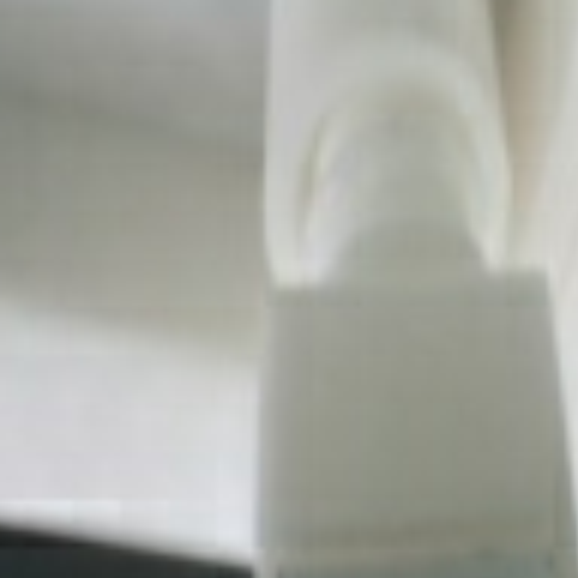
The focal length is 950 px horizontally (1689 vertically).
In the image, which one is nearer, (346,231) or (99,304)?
(346,231)

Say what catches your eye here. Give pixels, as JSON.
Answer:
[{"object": "leg", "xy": [412, 454]}]

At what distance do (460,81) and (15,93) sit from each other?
7.7 cm

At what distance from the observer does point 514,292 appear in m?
0.084

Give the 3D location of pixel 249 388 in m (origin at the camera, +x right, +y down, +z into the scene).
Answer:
(-0.006, 0.008, 0.137)

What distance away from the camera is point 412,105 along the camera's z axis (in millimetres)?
101

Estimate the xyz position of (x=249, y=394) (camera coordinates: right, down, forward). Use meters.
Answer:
(-0.006, 0.009, 0.138)

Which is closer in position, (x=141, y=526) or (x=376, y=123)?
(x=376, y=123)

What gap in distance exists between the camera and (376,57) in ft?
0.332

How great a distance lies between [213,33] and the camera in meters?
0.144

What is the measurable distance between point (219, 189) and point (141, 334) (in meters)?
0.020

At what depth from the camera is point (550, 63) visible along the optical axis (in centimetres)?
12.1

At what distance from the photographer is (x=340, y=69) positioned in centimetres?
10.5

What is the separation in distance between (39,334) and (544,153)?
0.070 metres

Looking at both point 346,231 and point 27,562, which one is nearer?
point 346,231

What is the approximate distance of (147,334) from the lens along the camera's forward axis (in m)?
0.135

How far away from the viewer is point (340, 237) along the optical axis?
9.4 cm
